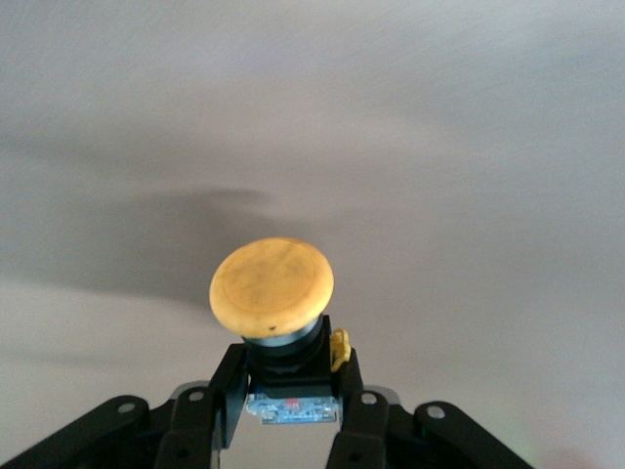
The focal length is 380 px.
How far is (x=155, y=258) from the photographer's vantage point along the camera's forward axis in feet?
0.598

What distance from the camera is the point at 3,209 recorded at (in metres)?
0.164

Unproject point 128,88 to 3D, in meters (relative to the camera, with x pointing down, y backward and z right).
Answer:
(-0.056, -0.140, -0.070)

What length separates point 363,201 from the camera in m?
0.172

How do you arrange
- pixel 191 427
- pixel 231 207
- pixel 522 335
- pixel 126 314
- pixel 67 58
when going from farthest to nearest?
pixel 522 335 > pixel 126 314 > pixel 231 207 > pixel 67 58 > pixel 191 427

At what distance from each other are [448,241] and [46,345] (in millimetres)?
225

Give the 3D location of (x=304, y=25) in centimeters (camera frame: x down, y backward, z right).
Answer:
(-7.5, -13.3, -0.4)

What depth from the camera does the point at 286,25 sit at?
13.2 cm

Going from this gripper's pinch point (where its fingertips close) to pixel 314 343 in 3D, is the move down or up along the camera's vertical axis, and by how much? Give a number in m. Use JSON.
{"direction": "up", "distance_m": 0.026}

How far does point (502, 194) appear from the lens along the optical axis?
17.5 centimetres

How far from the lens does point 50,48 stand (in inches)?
5.19

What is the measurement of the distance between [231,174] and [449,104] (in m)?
0.094

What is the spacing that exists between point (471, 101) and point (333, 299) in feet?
0.378

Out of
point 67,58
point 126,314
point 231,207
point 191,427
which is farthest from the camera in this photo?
point 126,314

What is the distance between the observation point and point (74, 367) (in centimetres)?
22.0

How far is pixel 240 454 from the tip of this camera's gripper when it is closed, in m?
0.163

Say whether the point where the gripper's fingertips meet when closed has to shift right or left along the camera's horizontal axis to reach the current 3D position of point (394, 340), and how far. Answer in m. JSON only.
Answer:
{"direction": "right", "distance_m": 0.057}

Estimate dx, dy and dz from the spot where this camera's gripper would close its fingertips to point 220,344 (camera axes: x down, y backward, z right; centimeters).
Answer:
(-0.1, -5.3, -4.5)

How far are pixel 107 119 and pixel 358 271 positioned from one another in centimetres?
13.0

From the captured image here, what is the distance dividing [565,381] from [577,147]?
0.582 ft

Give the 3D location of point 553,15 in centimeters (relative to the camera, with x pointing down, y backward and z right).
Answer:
(-8.0, -13.5, 8.6)

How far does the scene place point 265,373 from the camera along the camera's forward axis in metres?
0.132

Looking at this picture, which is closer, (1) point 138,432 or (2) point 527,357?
(1) point 138,432

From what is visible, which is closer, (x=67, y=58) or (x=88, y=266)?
(x=67, y=58)

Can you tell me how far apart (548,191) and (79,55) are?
202 mm

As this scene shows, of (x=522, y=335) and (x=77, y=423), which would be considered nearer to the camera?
(x=77, y=423)

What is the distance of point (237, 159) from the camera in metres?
0.158
